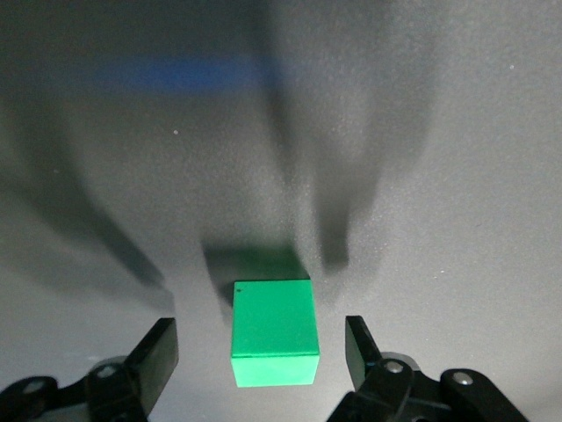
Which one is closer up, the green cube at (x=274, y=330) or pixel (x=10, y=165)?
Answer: pixel (x=10, y=165)
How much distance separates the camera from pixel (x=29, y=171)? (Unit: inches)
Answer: ~4.0 in
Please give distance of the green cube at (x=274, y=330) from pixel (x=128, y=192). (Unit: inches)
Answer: ~3.0 in
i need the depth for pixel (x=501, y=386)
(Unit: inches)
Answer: ~11.5 in
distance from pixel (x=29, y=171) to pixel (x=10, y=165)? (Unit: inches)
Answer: ~0.2 in
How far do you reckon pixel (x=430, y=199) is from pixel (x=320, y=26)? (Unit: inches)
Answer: ~2.8 in
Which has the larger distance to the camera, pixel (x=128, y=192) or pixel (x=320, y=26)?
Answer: pixel (x=128, y=192)
